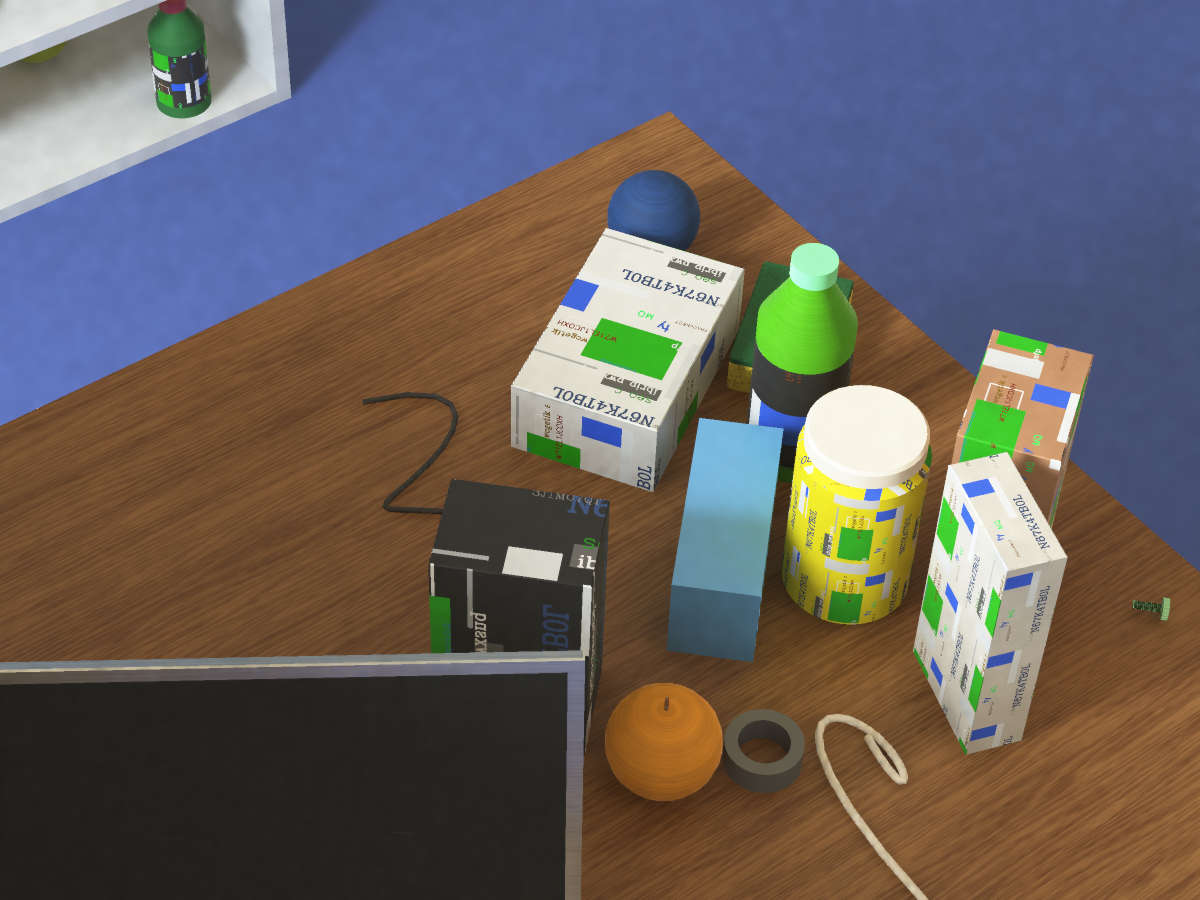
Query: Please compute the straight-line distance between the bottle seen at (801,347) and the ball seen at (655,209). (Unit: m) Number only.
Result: 0.2
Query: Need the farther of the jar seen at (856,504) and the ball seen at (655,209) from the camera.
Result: ball
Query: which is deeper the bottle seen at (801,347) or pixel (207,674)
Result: bottle seen at (801,347)
